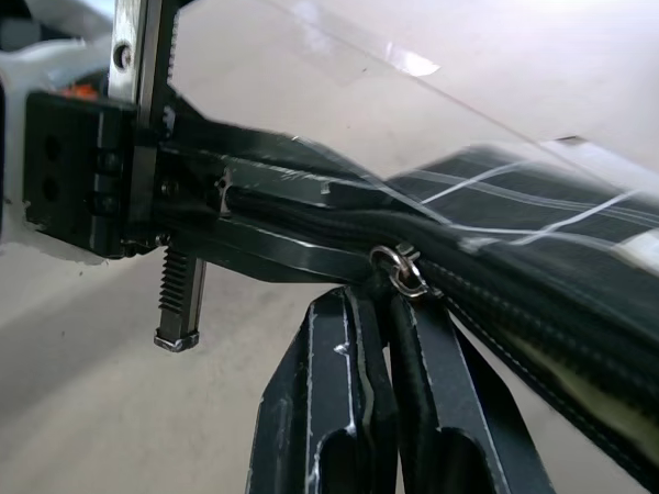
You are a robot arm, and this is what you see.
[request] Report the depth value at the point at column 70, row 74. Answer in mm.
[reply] Roughly 112 millimeters from the viewpoint.
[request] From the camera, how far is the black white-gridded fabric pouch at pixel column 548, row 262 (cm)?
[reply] 7.2 centimeters, roughly.
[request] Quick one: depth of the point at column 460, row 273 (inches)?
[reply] The point at column 460, row 273 sits about 2.9 inches away.
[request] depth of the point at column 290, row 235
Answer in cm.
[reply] The point at column 290, row 235 sits about 9.9 centimeters away.
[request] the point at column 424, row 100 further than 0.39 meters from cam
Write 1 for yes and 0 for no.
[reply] 0
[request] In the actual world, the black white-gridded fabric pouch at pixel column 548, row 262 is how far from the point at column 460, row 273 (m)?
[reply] My estimate is 0.014 meters.
